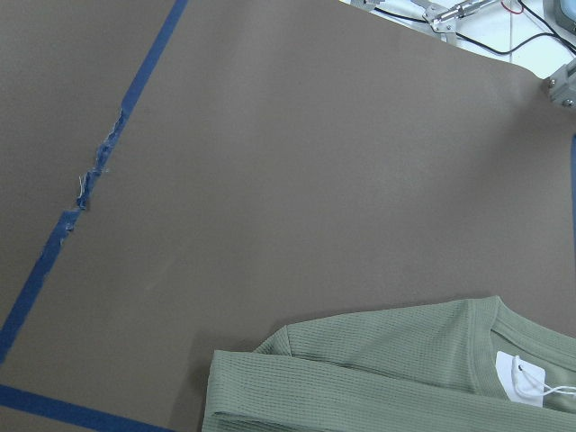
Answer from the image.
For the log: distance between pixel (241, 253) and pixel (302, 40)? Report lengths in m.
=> 0.212 m.
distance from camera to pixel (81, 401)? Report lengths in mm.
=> 239 mm.
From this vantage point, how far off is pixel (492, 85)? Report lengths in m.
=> 0.419 m.
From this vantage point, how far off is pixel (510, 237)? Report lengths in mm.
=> 353 mm.
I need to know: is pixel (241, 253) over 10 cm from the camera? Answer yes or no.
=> Yes.
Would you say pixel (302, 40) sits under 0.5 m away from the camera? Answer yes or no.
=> Yes.
